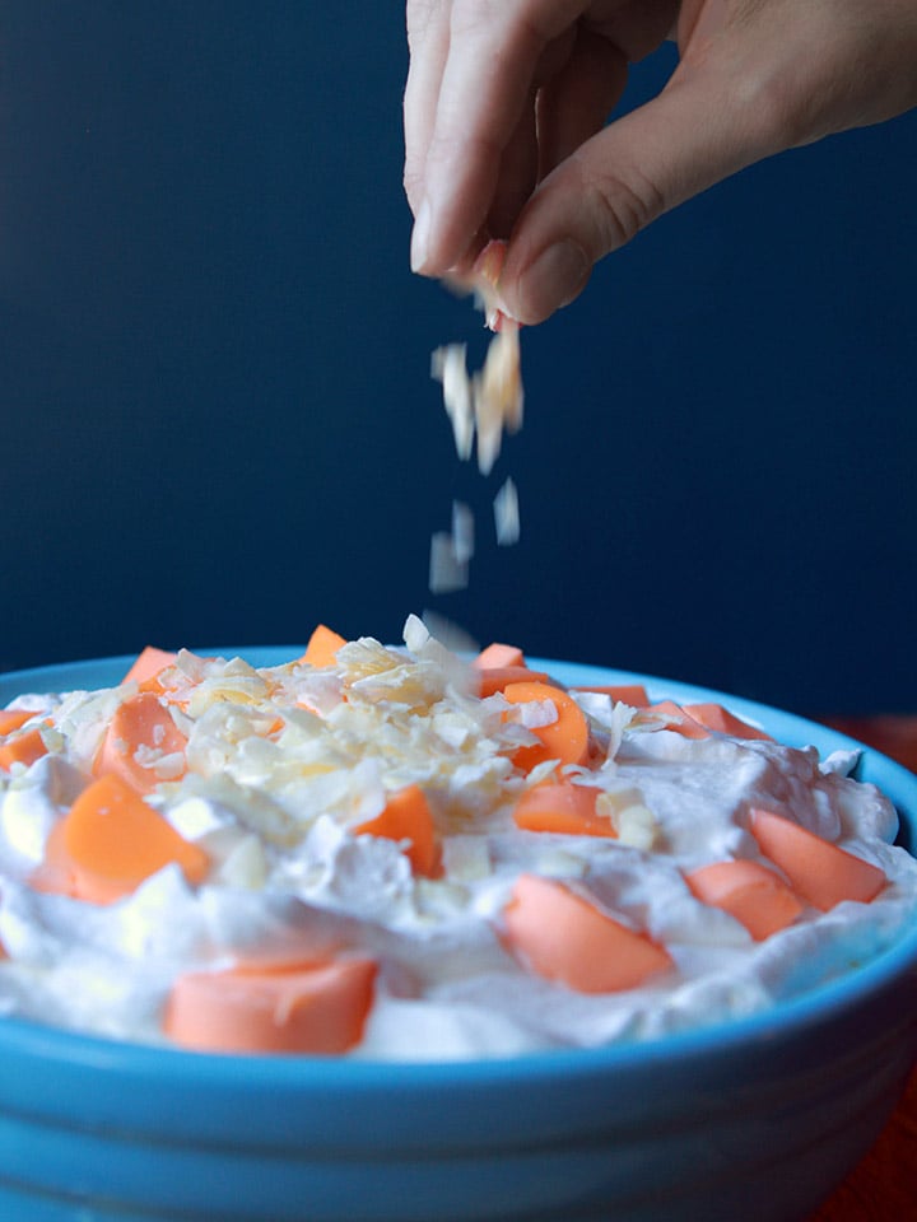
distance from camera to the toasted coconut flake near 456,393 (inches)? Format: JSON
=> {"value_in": 14}
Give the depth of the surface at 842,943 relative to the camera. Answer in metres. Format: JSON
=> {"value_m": 0.27}
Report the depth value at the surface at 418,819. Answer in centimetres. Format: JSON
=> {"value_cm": 27}
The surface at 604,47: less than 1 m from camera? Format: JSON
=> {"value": true}
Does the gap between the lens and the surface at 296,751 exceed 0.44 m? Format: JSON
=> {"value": false}
